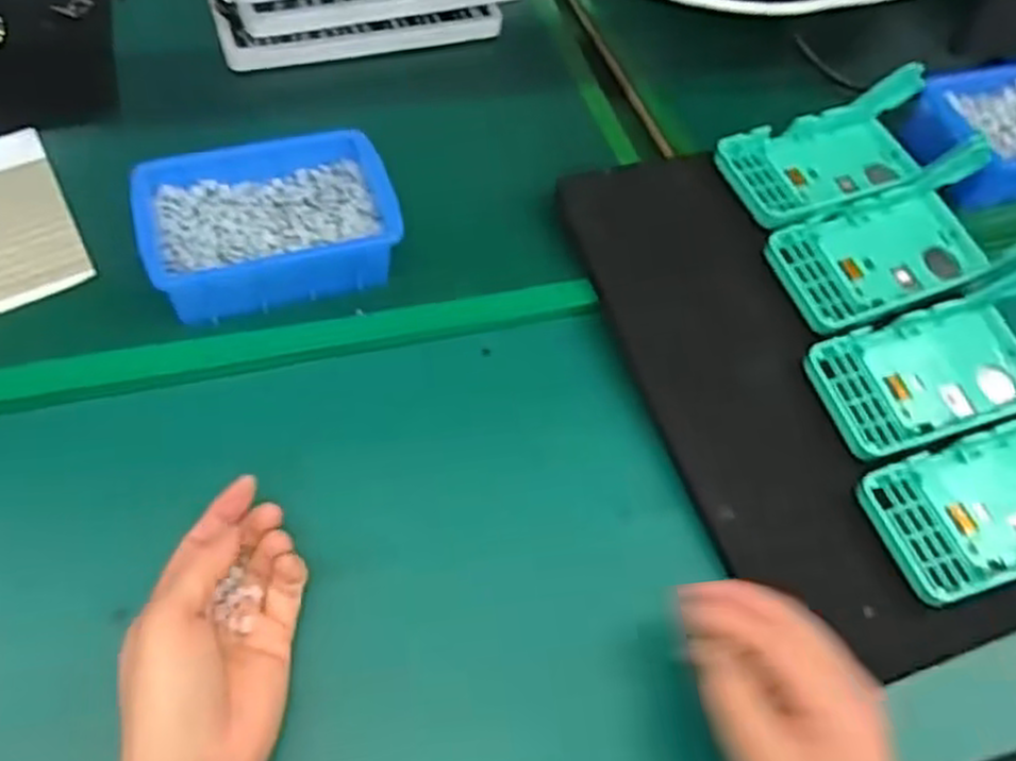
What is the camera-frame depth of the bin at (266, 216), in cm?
51.3
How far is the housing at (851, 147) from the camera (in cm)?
56.9
